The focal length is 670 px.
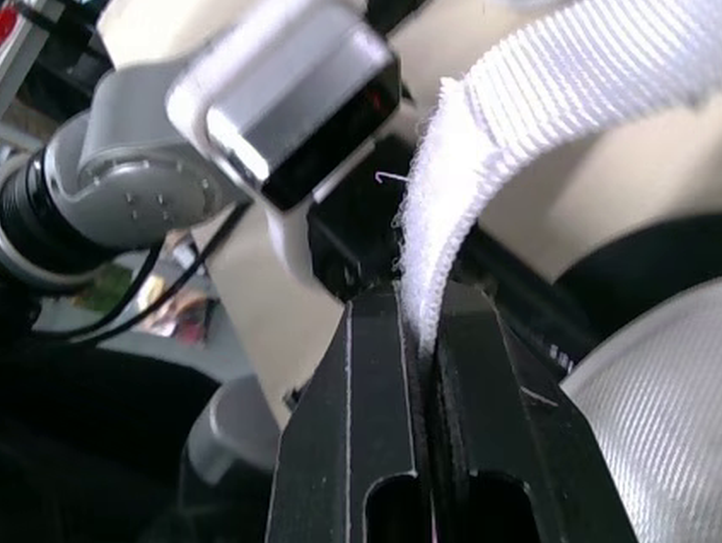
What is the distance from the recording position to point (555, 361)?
0.156 metres

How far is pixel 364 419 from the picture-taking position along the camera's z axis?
0.218 feet

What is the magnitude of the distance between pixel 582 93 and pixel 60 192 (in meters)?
0.238

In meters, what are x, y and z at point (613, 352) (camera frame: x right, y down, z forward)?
(0.052, 0.017, 0.137)

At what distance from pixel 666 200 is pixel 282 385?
17.1 cm

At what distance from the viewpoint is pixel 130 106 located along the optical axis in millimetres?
245

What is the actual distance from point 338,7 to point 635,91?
3.36 inches

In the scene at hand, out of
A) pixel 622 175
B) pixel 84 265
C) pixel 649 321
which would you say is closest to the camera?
pixel 649 321

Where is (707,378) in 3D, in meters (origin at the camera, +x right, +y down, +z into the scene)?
(0.060, 0.018, 0.114)

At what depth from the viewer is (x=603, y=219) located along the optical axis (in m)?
0.206

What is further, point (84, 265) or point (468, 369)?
point (84, 265)

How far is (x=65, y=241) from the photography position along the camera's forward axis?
0.909 ft

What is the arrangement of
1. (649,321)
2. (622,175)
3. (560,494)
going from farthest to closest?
(622,175), (649,321), (560,494)

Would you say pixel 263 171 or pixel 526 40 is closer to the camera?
pixel 526 40

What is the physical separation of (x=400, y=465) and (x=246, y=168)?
97 millimetres

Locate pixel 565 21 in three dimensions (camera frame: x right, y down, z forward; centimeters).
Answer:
(2.1, -2.5, 6.6)

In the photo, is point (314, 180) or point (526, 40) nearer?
point (526, 40)

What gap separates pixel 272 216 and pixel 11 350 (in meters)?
0.218

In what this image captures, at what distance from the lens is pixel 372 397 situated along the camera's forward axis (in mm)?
69

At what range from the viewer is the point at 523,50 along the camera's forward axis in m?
0.068

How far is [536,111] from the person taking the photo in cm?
6.6

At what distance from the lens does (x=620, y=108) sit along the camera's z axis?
64 millimetres
